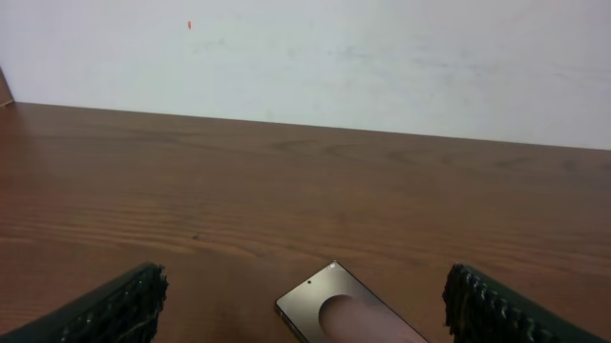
The phone at (331, 311): does the gripper go up or down in its camera picture to point straight at it?
Answer:
down
what's the forward distance to the phone at (331, 311) from the fingertips along the gripper's axis
(in cm) Digits only.
Answer:
11.6
By how much, and which way, is the phone at (331, 311) off to the side of the gripper in cm? Digits only. Use signs: + is left.
Answer:
-2.1
